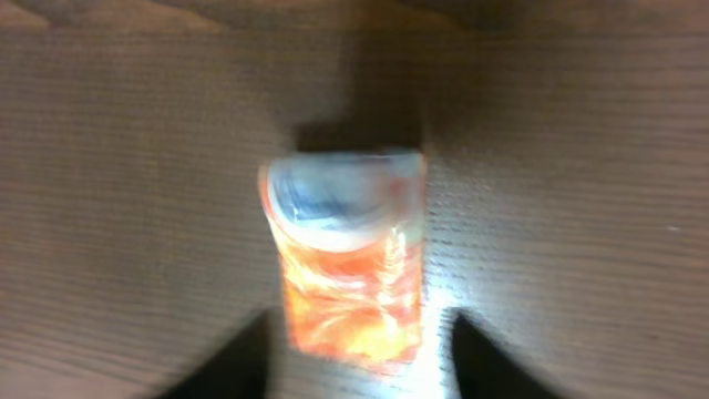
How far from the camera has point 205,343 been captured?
0.184 meters

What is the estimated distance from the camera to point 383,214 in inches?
4.34

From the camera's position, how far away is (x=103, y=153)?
16.1cm

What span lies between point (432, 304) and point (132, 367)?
169mm

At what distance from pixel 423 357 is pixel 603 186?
104 millimetres

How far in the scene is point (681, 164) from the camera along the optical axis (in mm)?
126

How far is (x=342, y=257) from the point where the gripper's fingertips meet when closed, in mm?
24

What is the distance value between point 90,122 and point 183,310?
0.098 metres

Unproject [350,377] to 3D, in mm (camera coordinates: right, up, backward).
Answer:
(-3, -86, -175)

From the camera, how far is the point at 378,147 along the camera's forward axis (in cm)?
14.1

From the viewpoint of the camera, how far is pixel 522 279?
0.147 meters

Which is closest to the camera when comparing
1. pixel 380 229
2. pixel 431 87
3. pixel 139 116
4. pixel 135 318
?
pixel 380 229

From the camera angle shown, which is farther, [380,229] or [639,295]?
[639,295]

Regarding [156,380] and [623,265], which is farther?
[156,380]

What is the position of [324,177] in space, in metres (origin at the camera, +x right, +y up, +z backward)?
(-0.010, 0.007, -0.110)

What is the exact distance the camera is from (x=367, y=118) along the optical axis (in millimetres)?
139

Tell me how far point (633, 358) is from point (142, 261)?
0.740 ft

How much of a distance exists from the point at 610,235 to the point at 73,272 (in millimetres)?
250

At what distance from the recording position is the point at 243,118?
14.6 centimetres

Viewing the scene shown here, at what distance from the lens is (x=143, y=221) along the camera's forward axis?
16.8 cm

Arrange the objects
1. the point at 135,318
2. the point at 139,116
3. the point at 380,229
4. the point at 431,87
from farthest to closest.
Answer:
the point at 135,318, the point at 139,116, the point at 431,87, the point at 380,229

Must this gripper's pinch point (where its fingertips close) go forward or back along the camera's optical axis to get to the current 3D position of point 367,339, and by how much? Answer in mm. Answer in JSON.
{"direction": "forward", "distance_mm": 26}

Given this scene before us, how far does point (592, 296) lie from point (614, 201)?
1.59 inches

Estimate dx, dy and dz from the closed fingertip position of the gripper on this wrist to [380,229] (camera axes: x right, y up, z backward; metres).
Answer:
(0.008, 0.025, -0.016)

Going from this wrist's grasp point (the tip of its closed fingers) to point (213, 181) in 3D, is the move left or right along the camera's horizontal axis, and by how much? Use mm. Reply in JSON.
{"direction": "left", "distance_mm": 62}

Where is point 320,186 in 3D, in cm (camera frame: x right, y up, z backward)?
(-1.1, 0.4, -11.0)
